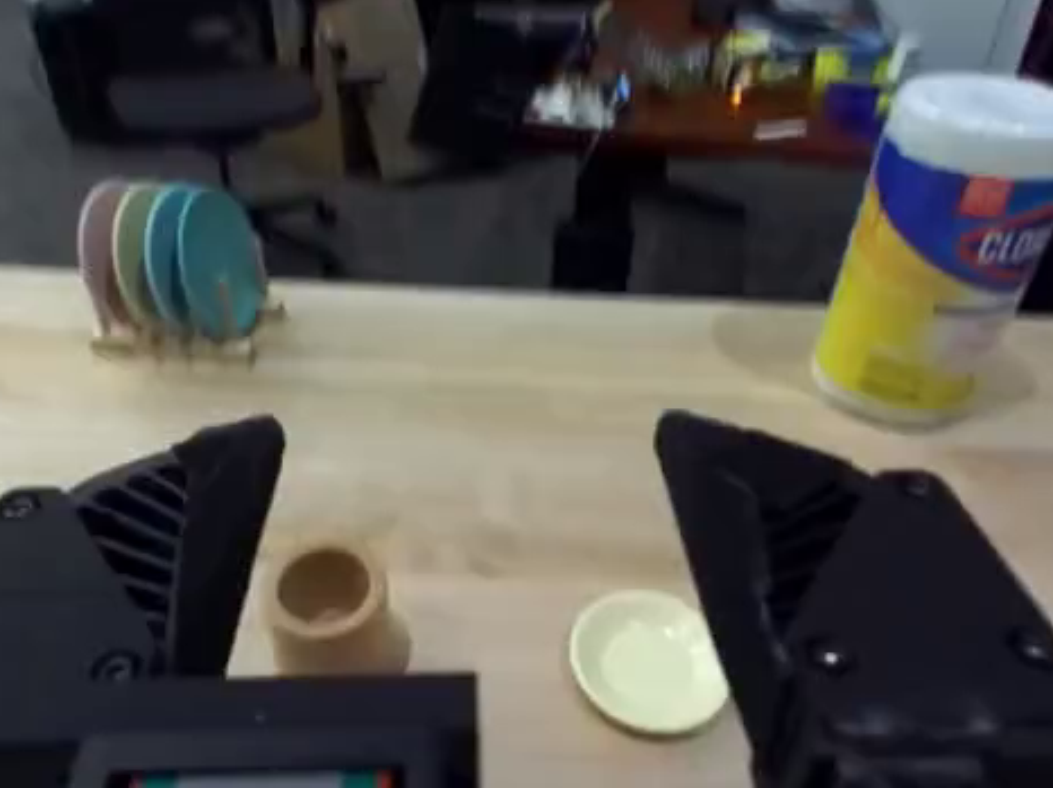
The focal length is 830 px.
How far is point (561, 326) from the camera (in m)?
0.68
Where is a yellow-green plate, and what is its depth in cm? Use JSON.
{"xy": [651, 658], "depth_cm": 41.7}
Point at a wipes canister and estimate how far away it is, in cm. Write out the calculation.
Location: (950, 247)
Edge pixels: (870, 416), (1010, 78)
Span in the image = √((1010 - 870)² + (416 - 78)²) = 366 px
Physical span ≈ 22.9 cm
Distance = focal length × physical span / span in the image = 830 × 22.9 / 366 = 51.9 cm
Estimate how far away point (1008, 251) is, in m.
0.49
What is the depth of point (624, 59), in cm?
143.8
